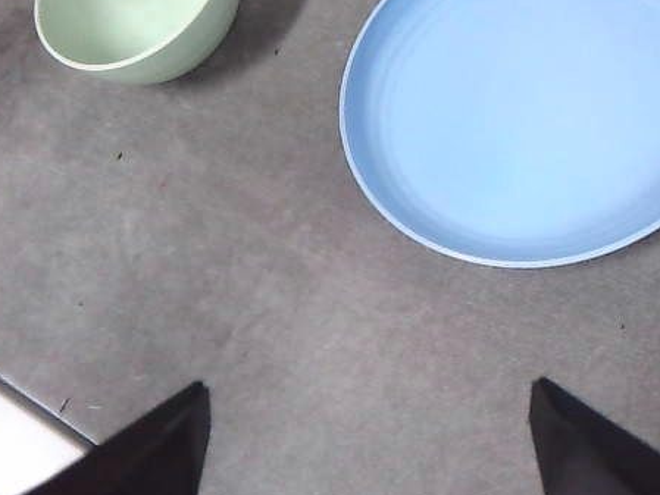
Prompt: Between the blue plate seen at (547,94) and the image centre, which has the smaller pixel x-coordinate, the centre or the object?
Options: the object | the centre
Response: the centre

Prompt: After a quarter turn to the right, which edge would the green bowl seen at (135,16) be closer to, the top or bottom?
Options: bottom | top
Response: top

